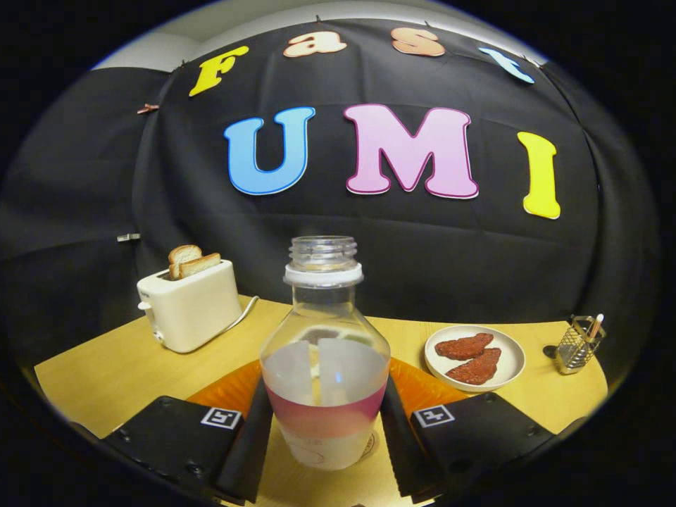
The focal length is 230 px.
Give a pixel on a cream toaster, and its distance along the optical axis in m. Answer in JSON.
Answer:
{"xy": [189, 306], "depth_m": 0.348}

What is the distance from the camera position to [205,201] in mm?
683

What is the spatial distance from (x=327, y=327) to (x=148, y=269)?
1.102m

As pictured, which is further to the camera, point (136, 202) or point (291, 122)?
point (136, 202)

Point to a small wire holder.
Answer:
(578,343)

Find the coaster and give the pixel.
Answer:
[371, 445]

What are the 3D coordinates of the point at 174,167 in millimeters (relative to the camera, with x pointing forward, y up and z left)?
(689, 406, 641)

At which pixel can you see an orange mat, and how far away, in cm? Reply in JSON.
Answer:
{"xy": [229, 390], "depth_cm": 8.7}

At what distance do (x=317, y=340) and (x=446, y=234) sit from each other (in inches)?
21.06

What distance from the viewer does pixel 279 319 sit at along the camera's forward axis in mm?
511

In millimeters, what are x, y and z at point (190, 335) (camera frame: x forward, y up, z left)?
(345, -175, 278)

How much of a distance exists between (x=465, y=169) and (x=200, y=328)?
72.7cm

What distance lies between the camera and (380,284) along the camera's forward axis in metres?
0.606

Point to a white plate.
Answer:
(510, 366)

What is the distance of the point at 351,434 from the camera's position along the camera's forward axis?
0.277 feet

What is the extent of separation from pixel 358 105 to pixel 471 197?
40.6cm

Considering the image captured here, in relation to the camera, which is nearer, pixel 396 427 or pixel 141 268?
pixel 396 427

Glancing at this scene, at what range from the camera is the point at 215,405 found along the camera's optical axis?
71 millimetres

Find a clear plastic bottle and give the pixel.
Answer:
[323, 352]

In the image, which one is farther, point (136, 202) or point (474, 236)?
point (136, 202)

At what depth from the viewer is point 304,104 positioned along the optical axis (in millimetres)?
530

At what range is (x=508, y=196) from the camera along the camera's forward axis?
465 millimetres

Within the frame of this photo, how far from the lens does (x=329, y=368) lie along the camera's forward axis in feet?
0.271
